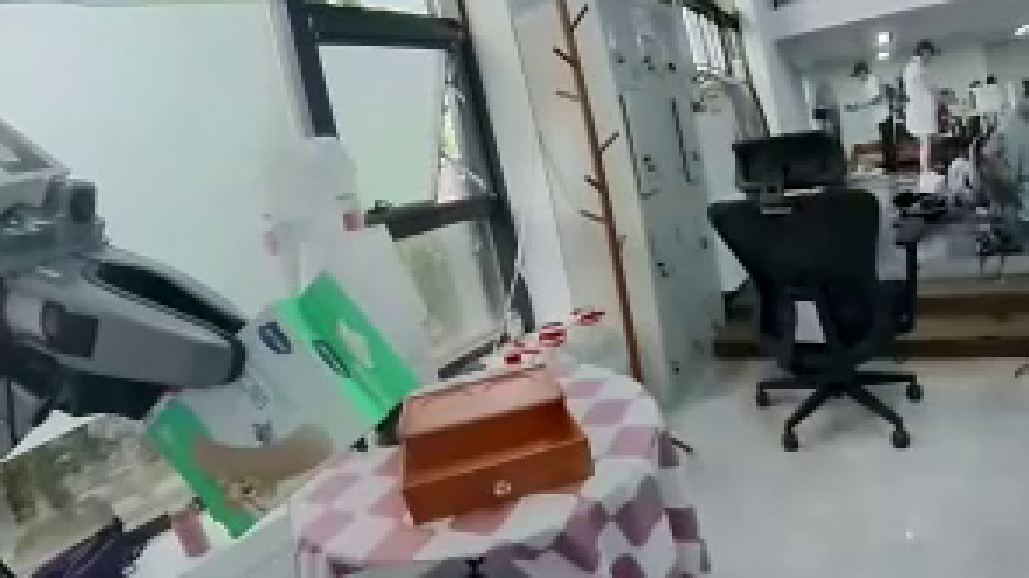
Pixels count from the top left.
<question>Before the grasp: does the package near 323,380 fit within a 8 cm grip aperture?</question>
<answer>Yes.</answer>
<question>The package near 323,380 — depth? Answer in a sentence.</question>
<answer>The package near 323,380 sits about 22.9 cm away.</answer>
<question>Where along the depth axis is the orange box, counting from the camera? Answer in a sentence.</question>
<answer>The depth is 74.9 cm.</answer>
